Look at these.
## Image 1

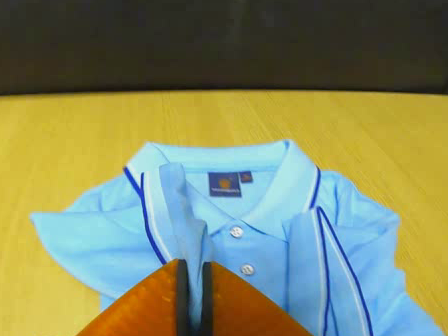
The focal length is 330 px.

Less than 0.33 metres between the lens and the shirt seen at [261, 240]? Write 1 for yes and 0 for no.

1

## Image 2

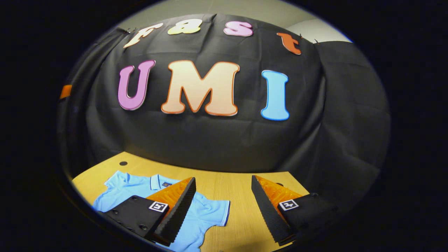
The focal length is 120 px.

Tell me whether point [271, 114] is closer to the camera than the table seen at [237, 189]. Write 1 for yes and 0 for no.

0

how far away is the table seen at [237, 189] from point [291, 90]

Roughly 0.635 metres.

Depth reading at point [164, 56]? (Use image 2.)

It's roughly 0.410 metres from the lens.

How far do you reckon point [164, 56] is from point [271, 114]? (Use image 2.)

About 0.661 metres, straight-line.

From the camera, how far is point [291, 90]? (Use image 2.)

Roughly 0.512 metres.

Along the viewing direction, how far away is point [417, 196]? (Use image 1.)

It's roughly 0.274 metres from the lens.

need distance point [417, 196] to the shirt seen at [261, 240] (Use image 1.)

approx 0.174 metres

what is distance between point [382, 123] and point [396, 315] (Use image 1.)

They're about 0.279 metres apart.

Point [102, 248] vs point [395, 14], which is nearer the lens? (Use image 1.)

Point [102, 248] is in front.

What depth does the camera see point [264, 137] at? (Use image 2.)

Around 0.526 metres.

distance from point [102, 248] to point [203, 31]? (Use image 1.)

It comes to 0.277 metres.

